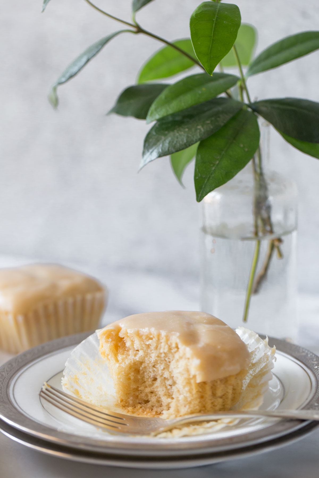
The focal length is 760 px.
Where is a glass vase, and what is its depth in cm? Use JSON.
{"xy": [248, 250], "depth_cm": 44.8}
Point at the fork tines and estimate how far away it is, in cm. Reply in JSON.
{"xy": [83, 409], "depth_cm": 34.3}
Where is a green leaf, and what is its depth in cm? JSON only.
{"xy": [187, 127], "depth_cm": 39.0}
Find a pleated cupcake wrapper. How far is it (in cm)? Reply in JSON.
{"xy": [104, 394], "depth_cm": 37.5}
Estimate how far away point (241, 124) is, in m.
0.394
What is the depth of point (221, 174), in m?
0.376
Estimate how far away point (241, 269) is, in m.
0.451
